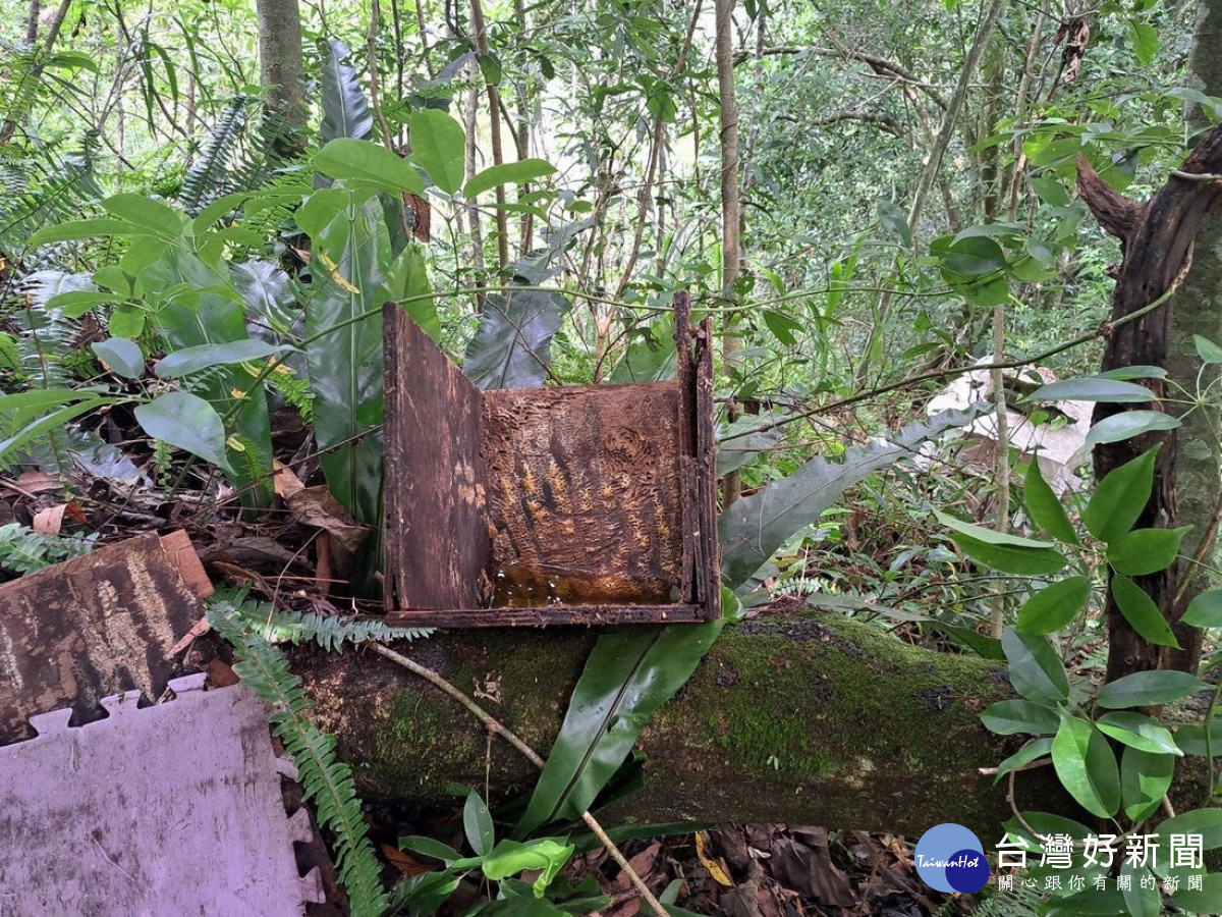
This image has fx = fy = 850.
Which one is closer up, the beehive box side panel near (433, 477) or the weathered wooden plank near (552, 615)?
The weathered wooden plank
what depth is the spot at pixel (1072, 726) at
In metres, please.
Approx. 0.76 m
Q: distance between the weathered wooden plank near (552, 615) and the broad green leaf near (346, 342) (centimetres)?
Approx. 45 cm
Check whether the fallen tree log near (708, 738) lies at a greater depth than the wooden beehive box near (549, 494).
No
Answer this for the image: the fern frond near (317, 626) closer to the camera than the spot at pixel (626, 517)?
Yes
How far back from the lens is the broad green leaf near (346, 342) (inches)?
Approx. 40 in
